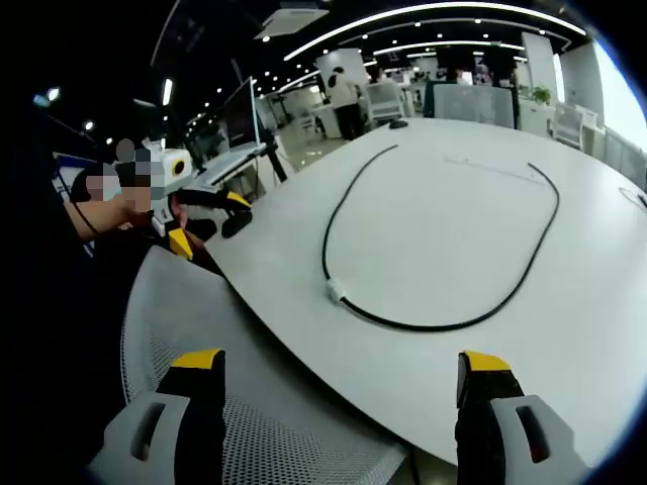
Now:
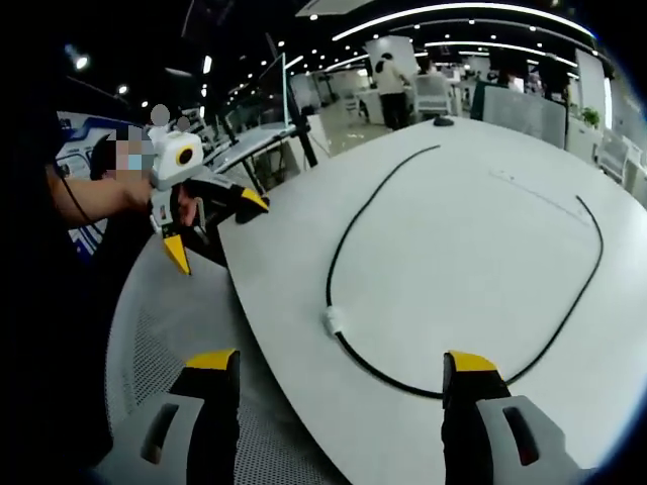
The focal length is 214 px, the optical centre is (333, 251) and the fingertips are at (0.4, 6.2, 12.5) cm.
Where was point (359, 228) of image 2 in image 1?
[340, 219]
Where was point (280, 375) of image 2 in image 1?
[294, 345]
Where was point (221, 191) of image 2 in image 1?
[209, 196]
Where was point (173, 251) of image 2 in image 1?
[178, 241]
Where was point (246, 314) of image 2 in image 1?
[249, 306]
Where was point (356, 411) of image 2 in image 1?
[374, 358]
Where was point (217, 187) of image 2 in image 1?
[205, 193]
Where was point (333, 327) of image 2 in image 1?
[337, 294]
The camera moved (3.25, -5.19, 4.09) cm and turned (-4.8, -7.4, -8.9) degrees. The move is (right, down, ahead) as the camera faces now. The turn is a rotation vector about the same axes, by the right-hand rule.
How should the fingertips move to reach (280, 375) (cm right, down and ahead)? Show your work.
Same point in image 1: (294, 345)
Lens distortion: too large to triangulate
Depth by eye ≈ 21.1 cm
Right of the camera ≈ -6.1 cm
Down from the camera ≈ 14.3 cm
From the fingertips = (right, down, depth) − fingertips = (-6.1, 14.3, 21.1) − (0.4, 6.2, 12.5) = (-6.5, 8.1, 8.6) cm
Between the fingers? no
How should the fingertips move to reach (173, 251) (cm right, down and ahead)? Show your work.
Same point in image 1: (178, 241)
Lens distortion: too large to triangulate
Depth by eye ≈ 18.4 cm
Right of the camera ≈ -17.3 cm
Down from the camera ≈ 0.0 cm
From the fingertips = (right, down, depth) − fingertips = (-17.3, 0.0, 18.4) − (0.4, 6.2, 12.5) = (-17.7, -6.2, 5.9) cm
Between the fingers? no
